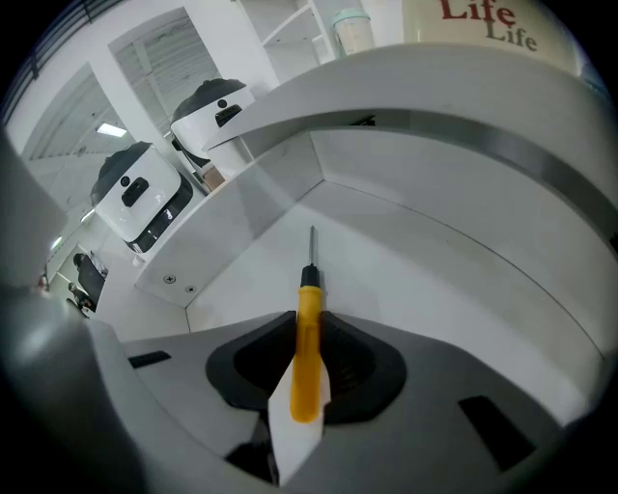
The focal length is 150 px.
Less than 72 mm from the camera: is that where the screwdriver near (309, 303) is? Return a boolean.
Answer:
false
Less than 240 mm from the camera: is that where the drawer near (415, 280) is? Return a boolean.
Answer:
true
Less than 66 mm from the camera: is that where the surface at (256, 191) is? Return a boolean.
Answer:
false
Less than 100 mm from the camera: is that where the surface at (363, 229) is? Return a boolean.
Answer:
false
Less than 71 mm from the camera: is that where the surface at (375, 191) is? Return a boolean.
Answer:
false
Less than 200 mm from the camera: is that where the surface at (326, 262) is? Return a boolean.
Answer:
true
